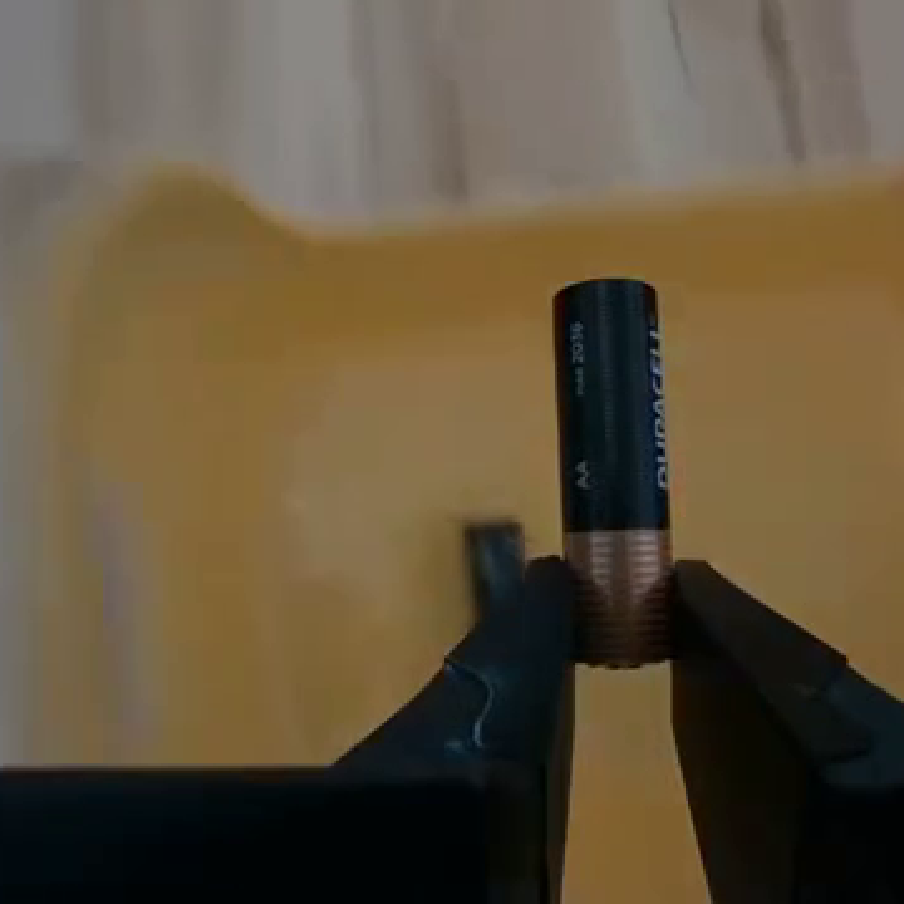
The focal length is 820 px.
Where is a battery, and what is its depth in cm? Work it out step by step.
Position in the image: (606, 310)
Endpoints: (607, 279), (622, 665)
Span in pixels = √((622 − 607)² + (665 − 279)²) = 386 px
Actual span ≈ 4.5 cm
Distance = focal length × actual span / span in pixels = 820 × 4.5 / 386 = 9.6 cm
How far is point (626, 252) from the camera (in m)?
0.221
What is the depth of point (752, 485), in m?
0.214
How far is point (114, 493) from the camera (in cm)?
20.5
